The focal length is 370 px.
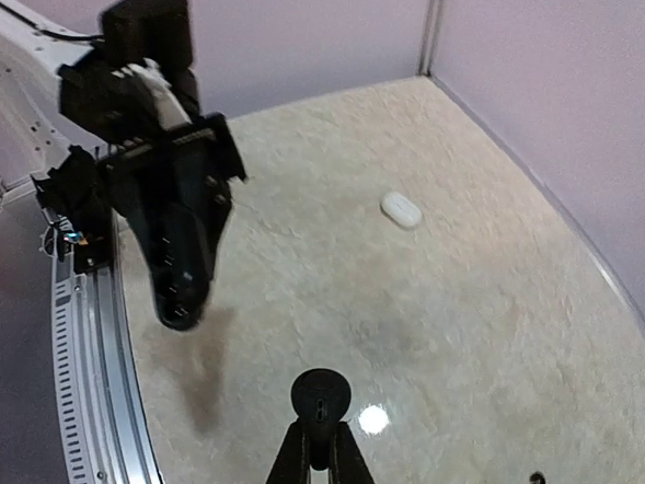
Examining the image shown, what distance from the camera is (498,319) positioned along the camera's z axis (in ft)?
1.503

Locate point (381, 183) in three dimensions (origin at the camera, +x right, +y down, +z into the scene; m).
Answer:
(0.096, -0.095, 0.595)

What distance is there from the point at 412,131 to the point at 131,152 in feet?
1.842

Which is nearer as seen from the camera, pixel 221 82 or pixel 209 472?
pixel 209 472

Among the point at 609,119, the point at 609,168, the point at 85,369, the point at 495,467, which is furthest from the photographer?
the point at 609,168

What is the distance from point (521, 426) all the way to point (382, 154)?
1.570 feet

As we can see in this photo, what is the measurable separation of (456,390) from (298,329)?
0.209 m

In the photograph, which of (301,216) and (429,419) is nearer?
(429,419)

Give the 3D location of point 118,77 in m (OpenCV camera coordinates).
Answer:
(-0.097, -0.079, 0.149)

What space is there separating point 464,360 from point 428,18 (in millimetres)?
721

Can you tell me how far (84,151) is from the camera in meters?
0.451

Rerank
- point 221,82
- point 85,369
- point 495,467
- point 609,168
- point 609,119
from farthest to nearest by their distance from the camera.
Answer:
point 221,82 → point 609,168 → point 609,119 → point 85,369 → point 495,467

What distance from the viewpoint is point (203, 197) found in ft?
0.719

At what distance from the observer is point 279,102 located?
0.767 metres

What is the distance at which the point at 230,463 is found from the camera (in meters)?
0.357

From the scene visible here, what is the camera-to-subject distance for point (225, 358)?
1.412ft

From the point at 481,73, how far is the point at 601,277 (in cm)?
46.2

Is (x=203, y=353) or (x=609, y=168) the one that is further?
(x=609, y=168)

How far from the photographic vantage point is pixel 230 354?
0.433 metres

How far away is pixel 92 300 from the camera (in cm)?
46.9

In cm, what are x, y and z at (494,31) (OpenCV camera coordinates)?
(33.3, -40.6, 59.0)

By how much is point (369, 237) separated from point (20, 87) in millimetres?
525

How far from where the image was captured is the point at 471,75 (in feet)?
2.310
